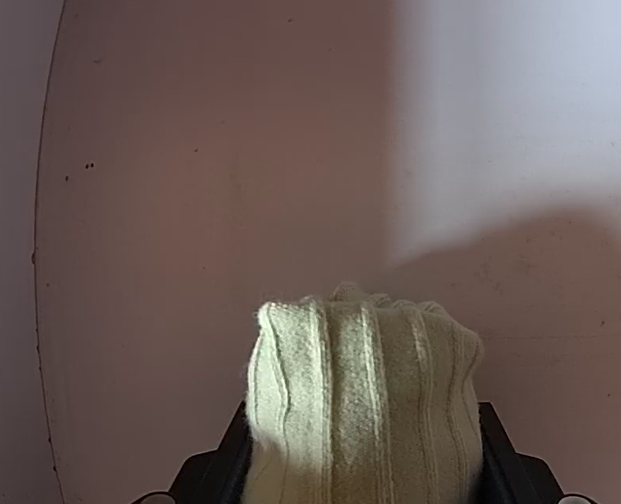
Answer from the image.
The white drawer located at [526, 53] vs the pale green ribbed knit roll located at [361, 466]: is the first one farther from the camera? Yep
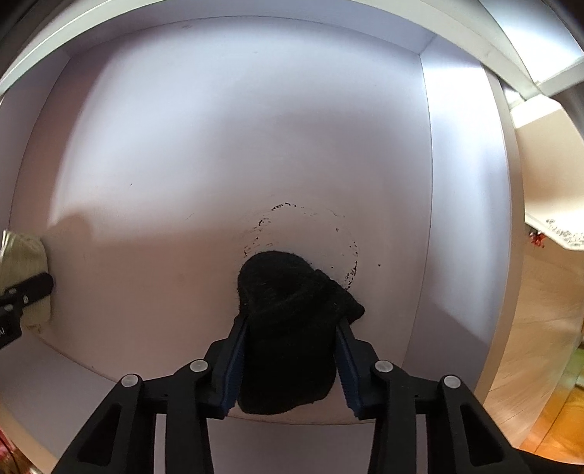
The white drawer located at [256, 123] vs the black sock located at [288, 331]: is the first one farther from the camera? Yep
